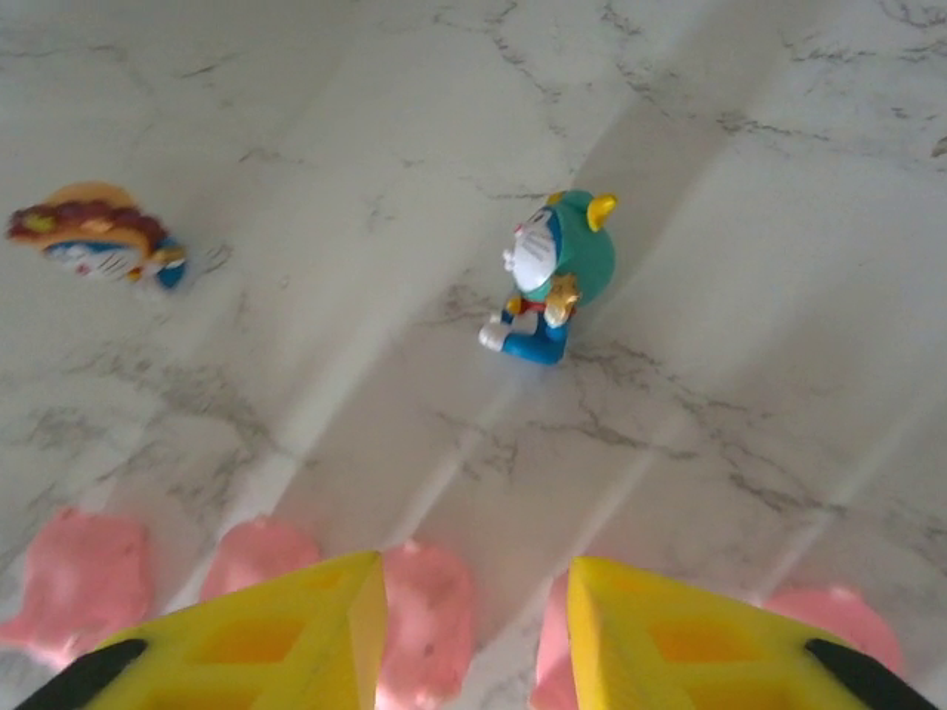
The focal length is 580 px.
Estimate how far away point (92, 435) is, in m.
0.197
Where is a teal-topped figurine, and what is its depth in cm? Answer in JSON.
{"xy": [548, 281], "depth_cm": 14.9}
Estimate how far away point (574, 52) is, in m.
0.183
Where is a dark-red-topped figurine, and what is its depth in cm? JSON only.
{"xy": [96, 237], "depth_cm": 16.1}
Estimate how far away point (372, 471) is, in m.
0.178
